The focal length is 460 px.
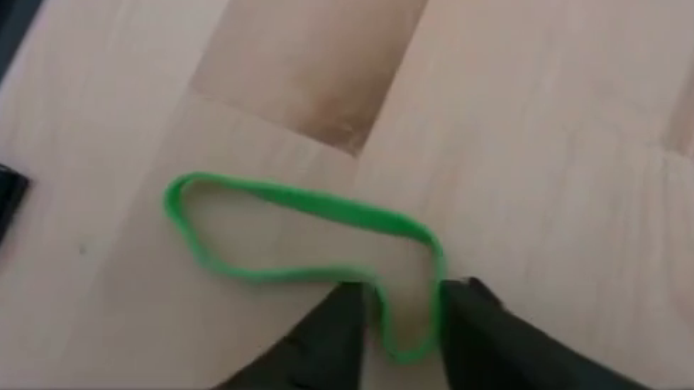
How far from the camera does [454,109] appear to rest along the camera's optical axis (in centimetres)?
10.7

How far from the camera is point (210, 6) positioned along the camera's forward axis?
10.9 centimetres

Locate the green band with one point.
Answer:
(398, 342)

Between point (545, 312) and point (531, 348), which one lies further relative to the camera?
point (545, 312)

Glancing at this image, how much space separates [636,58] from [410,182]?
6.2 cm

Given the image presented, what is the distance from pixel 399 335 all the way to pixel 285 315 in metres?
0.026

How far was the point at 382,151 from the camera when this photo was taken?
0.106m

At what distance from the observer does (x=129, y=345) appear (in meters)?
0.100

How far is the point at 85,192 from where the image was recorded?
0.104m

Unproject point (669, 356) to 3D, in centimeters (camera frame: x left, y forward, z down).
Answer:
(-7.4, 10.1, 3.7)

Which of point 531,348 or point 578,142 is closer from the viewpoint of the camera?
point 531,348

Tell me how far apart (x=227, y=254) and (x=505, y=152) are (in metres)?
0.067

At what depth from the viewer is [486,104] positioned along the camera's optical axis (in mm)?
107

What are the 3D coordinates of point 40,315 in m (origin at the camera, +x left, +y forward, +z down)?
(0.068, 0.101, 0.027)

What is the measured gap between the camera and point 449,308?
0.297ft

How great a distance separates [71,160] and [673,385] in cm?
14.6

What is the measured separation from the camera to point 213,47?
10.8 cm

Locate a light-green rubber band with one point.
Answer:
[303, 238]
